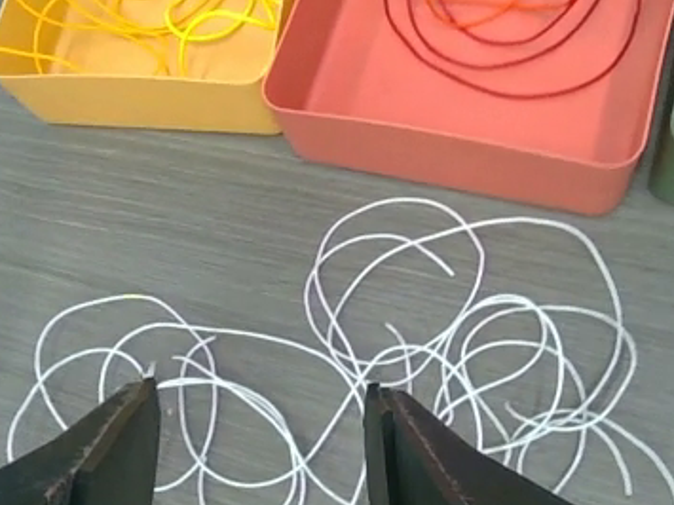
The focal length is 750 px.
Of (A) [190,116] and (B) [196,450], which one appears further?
(A) [190,116]

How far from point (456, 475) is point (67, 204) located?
406 millimetres

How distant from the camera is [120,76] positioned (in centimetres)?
40.2

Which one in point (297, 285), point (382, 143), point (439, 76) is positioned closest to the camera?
point (382, 143)

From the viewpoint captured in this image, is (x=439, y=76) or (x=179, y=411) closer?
(x=179, y=411)

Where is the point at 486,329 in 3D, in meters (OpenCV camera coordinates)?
(0.074, 0.039, 0.377)

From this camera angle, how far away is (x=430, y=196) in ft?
1.34

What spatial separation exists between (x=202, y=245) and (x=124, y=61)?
0.14 m

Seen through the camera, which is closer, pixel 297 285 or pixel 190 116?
pixel 297 285

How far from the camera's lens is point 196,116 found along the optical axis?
43.1 centimetres

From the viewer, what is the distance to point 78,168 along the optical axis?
0.46 m

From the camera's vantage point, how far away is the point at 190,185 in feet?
1.45

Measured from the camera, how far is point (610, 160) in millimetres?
394

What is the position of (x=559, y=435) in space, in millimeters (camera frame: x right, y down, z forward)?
(104, 87, 352)

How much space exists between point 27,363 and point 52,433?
0.153ft

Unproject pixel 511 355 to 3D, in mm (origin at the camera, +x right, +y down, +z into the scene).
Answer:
(85, 51, 369)

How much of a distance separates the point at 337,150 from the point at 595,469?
203 millimetres

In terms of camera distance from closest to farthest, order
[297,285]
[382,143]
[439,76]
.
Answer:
[382,143] → [297,285] → [439,76]

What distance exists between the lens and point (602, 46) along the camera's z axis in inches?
16.45

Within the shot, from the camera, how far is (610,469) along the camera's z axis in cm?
34.3

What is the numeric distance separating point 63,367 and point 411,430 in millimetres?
346

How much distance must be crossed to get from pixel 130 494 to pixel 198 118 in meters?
0.35

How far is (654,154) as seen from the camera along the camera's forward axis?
0.39 meters
